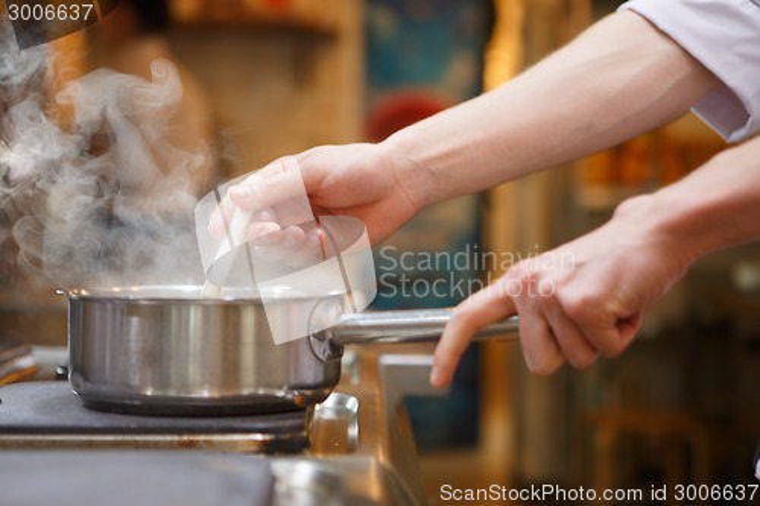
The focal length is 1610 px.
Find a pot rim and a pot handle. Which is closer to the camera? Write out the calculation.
Pot rim: at (189, 294), depth ≈ 116.4 cm
Pot handle: at (411, 327), depth ≈ 97.7 cm
Comparison: 97.7 < 116.4
Answer: pot handle
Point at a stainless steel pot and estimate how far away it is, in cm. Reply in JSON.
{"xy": [219, 350], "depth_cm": 98.7}
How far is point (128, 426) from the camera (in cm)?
95.2
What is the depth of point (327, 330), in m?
1.02
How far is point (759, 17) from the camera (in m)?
1.18
